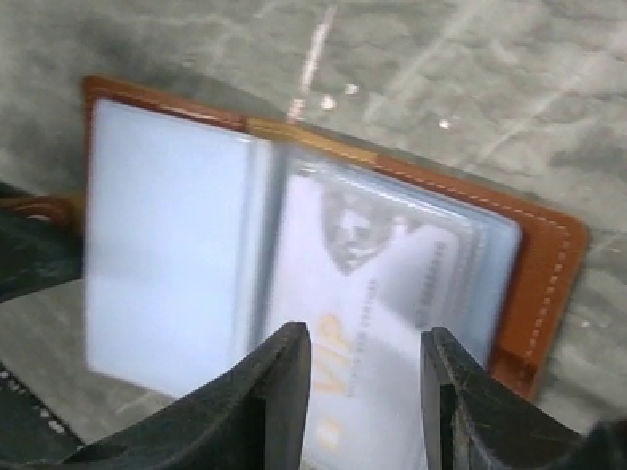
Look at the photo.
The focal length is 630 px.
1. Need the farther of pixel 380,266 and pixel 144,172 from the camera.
pixel 144,172
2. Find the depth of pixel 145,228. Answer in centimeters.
20.3
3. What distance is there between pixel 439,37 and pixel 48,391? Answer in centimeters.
24.2
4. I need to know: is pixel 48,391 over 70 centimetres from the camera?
no
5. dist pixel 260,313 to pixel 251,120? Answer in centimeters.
5.8
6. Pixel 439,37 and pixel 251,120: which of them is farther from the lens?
pixel 251,120
